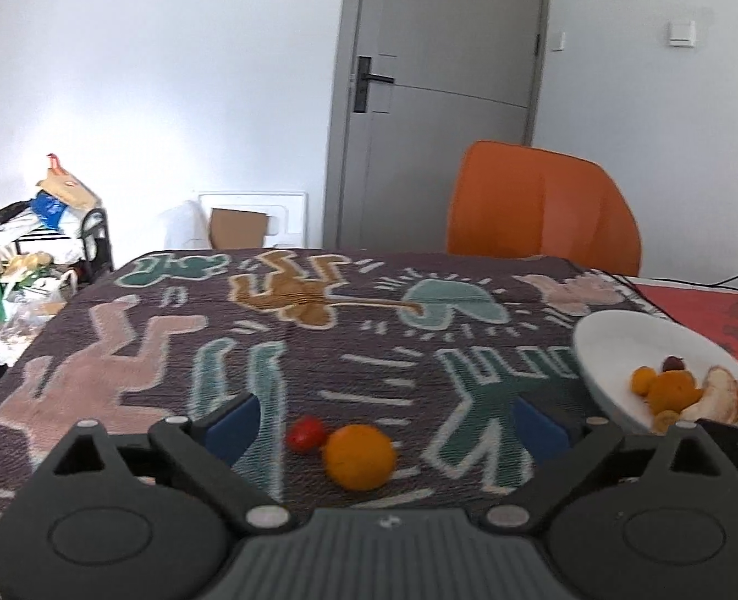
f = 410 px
depth of point (717, 237)
=> 0.730 meters
Compare the depth of the patterned desk located at (338, 328) and point (601, 406). Which is farther?
=> the patterned desk located at (338, 328)
Check whether point (332, 208) lies at a greater depth than point (362, 391).
=> yep
Report the depth value at point (541, 198).
=> 0.795 meters
For this image, determine the depth of point (434, 295).
=> 0.419 meters
Depth estimate for point (149, 155), please.
=> 1.456 meters
